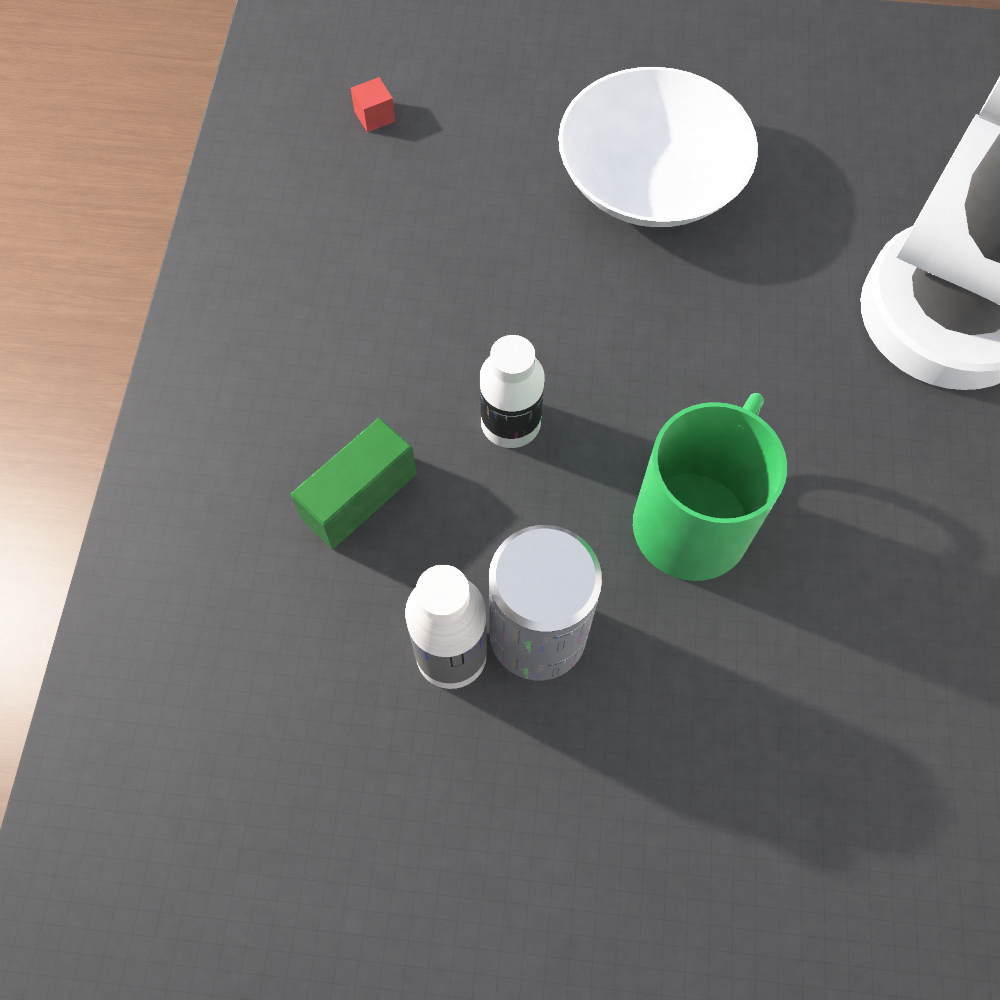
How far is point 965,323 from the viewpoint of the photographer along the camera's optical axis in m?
0.771

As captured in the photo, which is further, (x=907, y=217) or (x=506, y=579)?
(x=907, y=217)

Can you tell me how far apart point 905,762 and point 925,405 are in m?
0.272

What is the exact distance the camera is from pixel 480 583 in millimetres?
738

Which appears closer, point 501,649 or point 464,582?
point 464,582

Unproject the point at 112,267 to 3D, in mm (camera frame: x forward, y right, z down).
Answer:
(1837, -676, -406)

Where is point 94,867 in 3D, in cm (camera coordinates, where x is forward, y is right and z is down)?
(66.1, -25.4, 23.1)

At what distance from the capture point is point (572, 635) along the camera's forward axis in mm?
624

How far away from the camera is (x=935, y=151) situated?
896 mm

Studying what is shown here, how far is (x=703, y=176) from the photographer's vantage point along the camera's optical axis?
0.877 m

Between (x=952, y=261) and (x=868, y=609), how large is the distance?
0.797ft

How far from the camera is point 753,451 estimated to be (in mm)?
700

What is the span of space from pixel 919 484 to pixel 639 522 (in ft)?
0.709

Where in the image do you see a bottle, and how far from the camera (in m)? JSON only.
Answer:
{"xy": [511, 393], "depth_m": 0.715}

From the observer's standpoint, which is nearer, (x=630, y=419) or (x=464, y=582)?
(x=464, y=582)

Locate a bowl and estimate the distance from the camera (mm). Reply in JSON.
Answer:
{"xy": [657, 146], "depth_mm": 892}

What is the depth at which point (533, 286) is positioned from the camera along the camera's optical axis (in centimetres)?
83.9

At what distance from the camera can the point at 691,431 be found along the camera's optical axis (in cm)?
70.4

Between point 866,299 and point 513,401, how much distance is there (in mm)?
303
